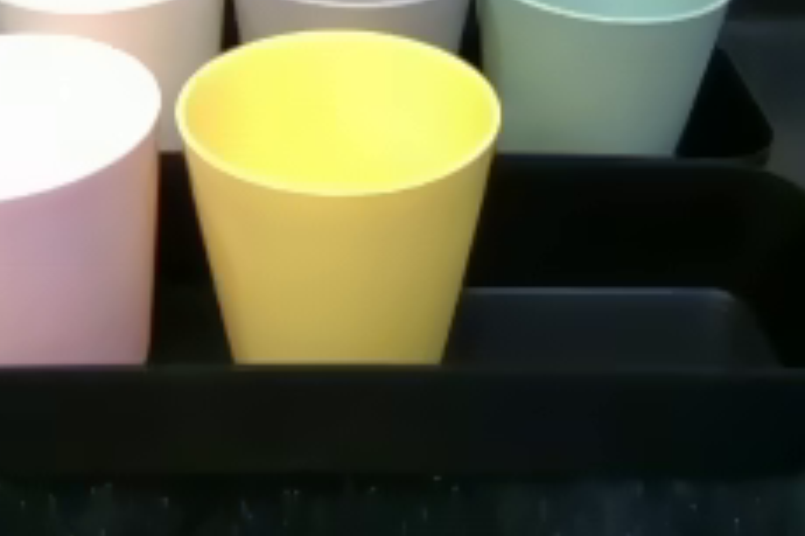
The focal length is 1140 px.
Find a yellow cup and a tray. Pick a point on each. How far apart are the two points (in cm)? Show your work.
Yellow cup: pixel (341, 120), depth ≈ 29.4 cm
Tray: pixel (715, 278), depth ≈ 33.8 cm
Offset in the image plane ≈ 11.9 cm
Depth offset = 33.8 - 29.4 = 4.4 cm
Total distance = √(offset in the image plane² + depth offset²) = √(11.9² + 4.4²) = 12.7 cm
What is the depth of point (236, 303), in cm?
26.6
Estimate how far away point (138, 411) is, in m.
0.26
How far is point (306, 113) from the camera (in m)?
0.29
